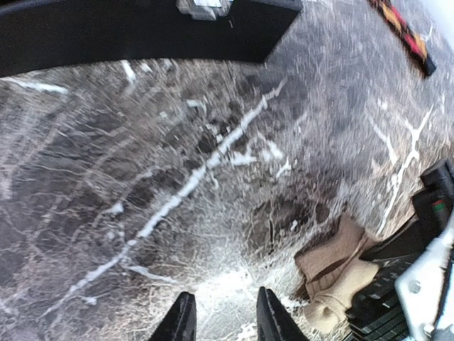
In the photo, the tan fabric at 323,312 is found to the right of the gripper.
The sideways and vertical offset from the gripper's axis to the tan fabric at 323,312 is 7.4 cm to the right and 7.2 cm down.
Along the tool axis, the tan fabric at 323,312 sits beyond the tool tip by 3.2 cm.
